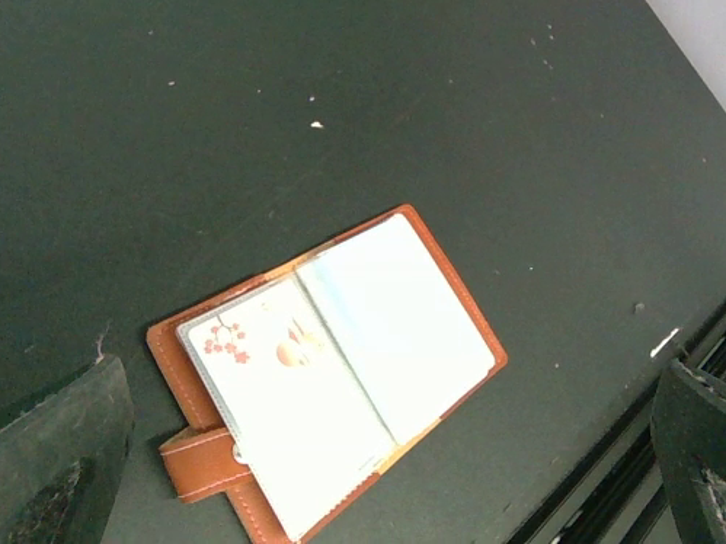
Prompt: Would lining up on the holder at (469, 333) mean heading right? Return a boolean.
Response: True

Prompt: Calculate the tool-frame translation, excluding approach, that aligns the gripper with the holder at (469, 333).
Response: Right: 3.8cm, down: 12.0cm

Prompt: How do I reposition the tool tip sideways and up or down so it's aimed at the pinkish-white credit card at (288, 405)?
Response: Left: 4.4cm, down: 10.7cm

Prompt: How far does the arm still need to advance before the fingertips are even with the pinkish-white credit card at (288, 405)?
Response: 10.2cm

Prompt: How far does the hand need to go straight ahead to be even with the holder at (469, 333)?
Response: 16.7cm

